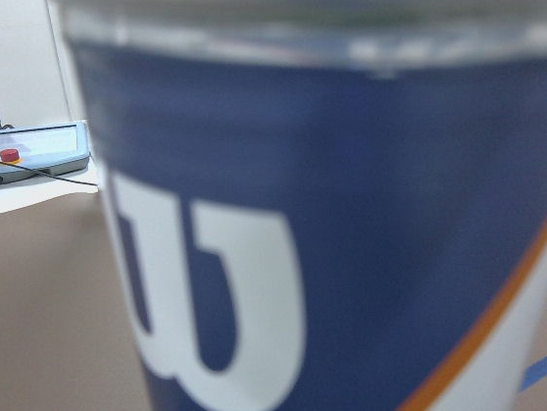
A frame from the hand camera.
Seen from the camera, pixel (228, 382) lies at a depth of 6.6 in.
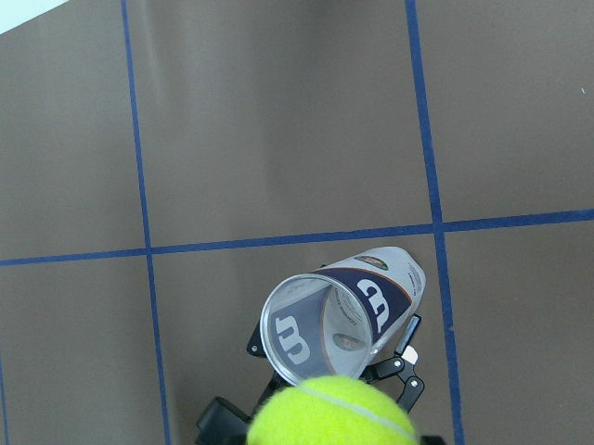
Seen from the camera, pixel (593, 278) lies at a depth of 15.0 in.
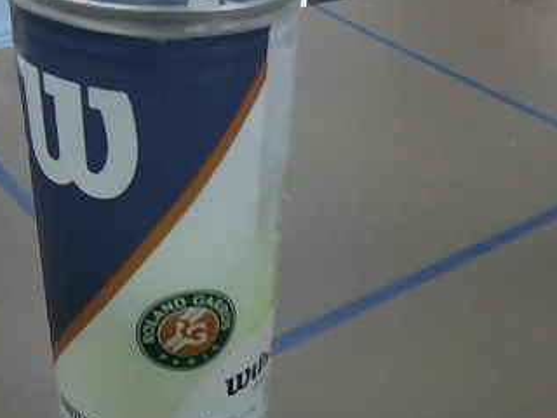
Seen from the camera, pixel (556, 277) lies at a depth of 18.4 in.
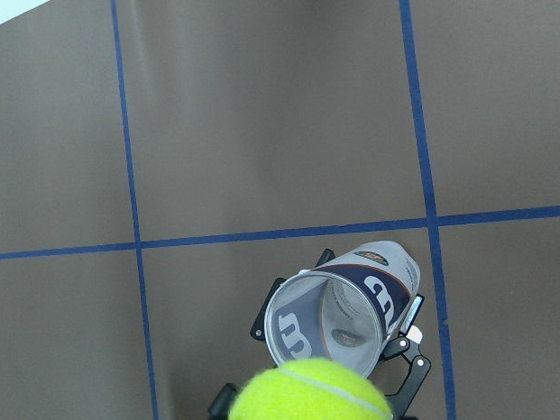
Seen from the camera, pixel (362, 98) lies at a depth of 17.8 in.
